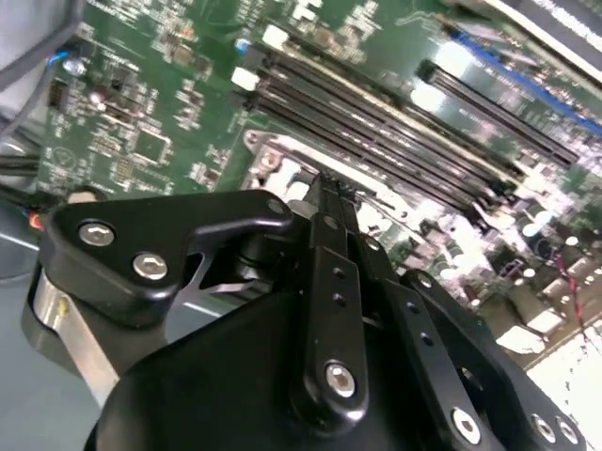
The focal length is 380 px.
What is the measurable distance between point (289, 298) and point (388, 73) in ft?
0.42

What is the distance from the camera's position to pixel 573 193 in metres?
0.20

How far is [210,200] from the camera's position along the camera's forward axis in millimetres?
101

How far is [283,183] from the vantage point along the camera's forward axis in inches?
7.67

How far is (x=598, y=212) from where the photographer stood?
0.21m

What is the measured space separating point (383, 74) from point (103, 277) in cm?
15.1

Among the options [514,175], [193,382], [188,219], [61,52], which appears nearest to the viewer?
[193,382]

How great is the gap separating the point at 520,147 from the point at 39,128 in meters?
0.26

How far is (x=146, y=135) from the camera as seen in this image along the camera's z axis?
0.19 meters

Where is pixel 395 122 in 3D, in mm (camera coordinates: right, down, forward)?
(47, -49, 181)

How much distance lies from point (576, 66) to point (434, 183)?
3.91 inches

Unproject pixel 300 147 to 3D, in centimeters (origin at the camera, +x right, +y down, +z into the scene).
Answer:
(0.1, -3.9, 18.9)

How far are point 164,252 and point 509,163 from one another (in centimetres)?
18.3

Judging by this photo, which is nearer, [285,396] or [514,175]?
[285,396]

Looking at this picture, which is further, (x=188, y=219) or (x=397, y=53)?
(x=397, y=53)

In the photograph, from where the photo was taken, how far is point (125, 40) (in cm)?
16.6

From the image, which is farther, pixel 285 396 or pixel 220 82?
pixel 220 82

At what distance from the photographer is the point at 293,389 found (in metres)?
0.06

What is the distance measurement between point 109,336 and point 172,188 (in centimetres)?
14.8

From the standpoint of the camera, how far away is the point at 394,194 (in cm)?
20.3

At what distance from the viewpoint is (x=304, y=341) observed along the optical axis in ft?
0.23

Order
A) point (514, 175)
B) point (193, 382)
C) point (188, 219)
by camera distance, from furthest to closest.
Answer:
point (514, 175), point (188, 219), point (193, 382)

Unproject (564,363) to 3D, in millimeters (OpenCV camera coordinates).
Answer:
(152, 80, 211)
